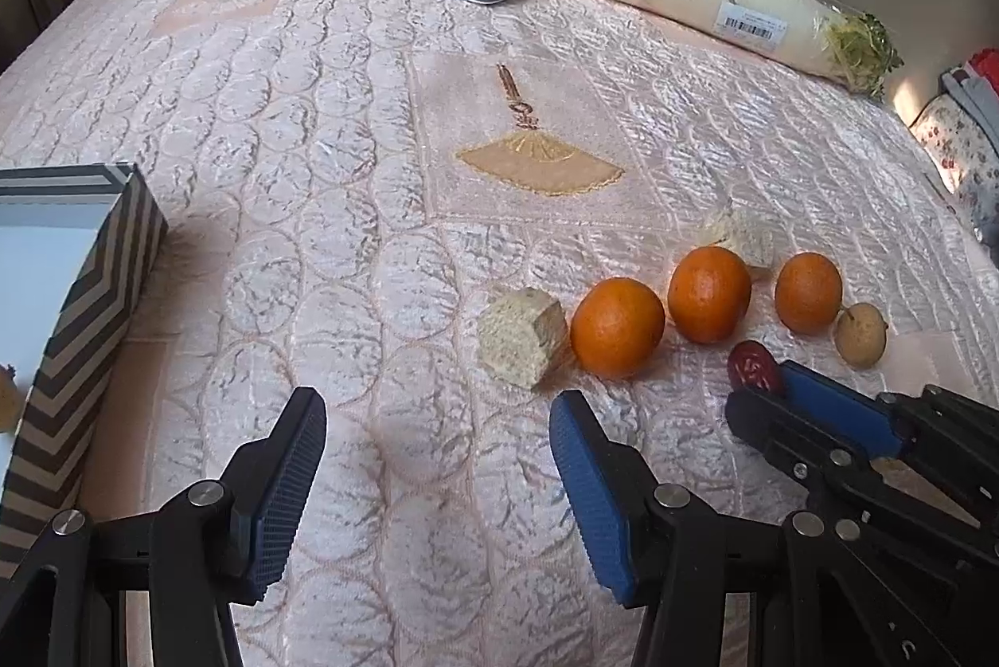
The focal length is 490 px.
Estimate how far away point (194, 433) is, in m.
0.134
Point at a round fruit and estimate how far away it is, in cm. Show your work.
Pixel: (616, 329)
Edges: (587, 371), (644, 285)
Apparent size = sqrt((644 - 587)^2 + (371 - 285)^2) = 103 px
True size ≈ 3.1 cm
Distance = focal length * true size / apparent size = 490 * 3.1 / 103 = 14.7 cm
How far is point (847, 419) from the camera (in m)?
0.114
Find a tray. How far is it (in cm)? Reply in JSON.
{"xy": [24, 268], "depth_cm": 16.2}
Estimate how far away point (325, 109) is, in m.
0.226
